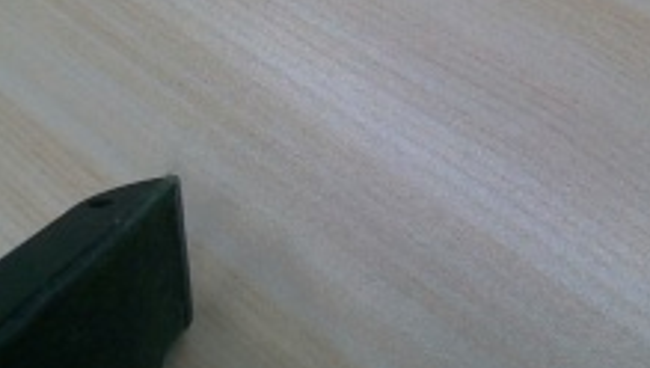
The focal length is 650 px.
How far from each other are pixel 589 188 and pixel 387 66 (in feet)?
0.14

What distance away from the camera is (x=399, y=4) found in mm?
124

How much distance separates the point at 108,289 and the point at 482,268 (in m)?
0.06

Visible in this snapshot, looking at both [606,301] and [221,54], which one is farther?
[221,54]

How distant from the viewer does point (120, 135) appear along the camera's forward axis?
0.12 meters

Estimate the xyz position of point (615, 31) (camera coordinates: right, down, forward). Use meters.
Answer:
(0.055, -0.029, 0.115)

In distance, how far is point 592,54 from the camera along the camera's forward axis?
114mm

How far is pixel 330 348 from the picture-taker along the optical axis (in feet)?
0.33

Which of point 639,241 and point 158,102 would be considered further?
point 158,102

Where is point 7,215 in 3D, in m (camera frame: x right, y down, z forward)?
(-0.052, 0.005, 0.119)

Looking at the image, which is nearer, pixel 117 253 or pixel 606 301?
pixel 117 253

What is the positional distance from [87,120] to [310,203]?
0.04 meters

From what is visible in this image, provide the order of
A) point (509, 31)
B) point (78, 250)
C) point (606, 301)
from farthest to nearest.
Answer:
point (509, 31) → point (606, 301) → point (78, 250)

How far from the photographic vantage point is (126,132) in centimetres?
12.2

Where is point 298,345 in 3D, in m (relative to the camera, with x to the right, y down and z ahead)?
(-0.004, 0.025, 0.102)

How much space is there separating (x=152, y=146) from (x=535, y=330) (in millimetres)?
72

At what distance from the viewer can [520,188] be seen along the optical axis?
0.11m

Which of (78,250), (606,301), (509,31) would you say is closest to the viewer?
(78,250)

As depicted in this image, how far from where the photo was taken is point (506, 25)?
11.9 centimetres

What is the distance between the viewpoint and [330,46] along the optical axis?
4.83 inches

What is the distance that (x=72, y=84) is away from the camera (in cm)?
12.7

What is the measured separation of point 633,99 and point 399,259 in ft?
0.17

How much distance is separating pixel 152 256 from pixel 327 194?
0.04 m
